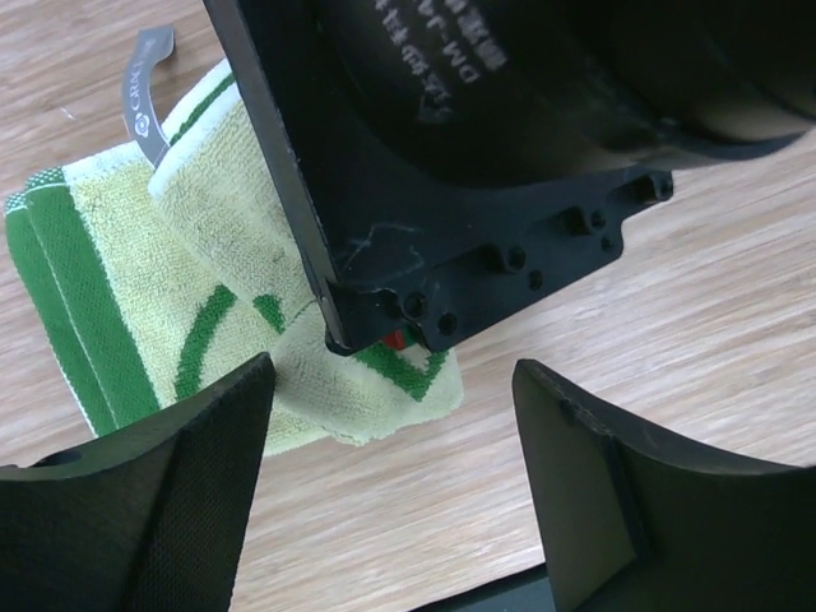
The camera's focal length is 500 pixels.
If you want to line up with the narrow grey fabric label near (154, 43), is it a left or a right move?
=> left
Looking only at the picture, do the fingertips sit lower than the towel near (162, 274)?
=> yes
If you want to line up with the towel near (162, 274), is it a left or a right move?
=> left
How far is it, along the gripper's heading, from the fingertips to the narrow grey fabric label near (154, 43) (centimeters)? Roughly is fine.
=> 10 centimeters
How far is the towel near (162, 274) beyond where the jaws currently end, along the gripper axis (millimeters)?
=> 38 millimeters
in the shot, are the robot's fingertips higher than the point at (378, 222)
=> no
